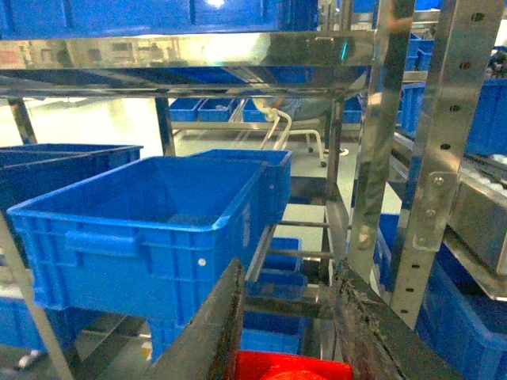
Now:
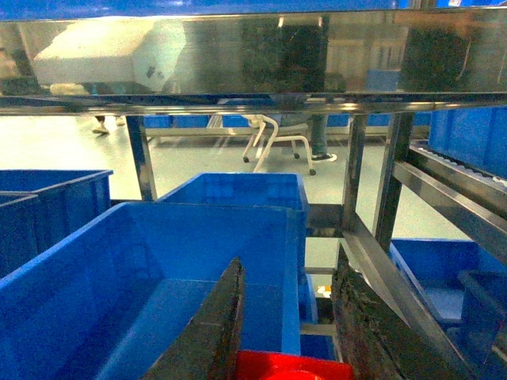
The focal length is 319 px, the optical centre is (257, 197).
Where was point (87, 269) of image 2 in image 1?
[126, 192]
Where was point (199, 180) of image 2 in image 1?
[211, 152]
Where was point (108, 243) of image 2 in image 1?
[139, 180]
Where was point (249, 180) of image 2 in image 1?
[253, 156]
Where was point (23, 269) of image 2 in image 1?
[92, 179]
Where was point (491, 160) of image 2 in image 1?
hidden
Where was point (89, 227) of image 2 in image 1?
[128, 166]
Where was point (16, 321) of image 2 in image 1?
[88, 207]
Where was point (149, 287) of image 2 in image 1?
[166, 218]
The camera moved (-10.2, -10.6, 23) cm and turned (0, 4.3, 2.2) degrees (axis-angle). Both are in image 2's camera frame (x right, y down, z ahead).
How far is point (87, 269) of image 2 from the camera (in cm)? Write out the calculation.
Same point in image 1: (126, 192)
Lens distortion: small
Corrected for the turn = (126, 192) rotated by (0, -4.3, -2.2) degrees = (97, 198)
Parallax in y = 198 - 269 = -71 px
Pixels from centre = 198 - 197 = 1 px
Depth = (focal length · move down - pixels from centre · move ahead) / parallax = (319 · (-10.6) - 1 · 23) / (-71) = (-3381.4 - 23) / (-71) = -3404.4 / (-71) = 47.9 cm
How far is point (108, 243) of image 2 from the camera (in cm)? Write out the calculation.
Same point in image 1: (139, 180)
Lens distortion: small
Corrected for the turn = (139, 180) rotated by (0, -4.3, -2.2) degrees = (110, 185)
Parallax in y = 185 - 243 = -58 px
Pixels from centre = 185 - 197 = -12 px
Depth = (focal length · move down - pixels from centre · move ahead) / parallax = (319 · (-10.6) - (-12) · 23) / (-58) = (-3381.4 - (-276)) / (-58) = -3105.4 / (-58) = 53.5 cm
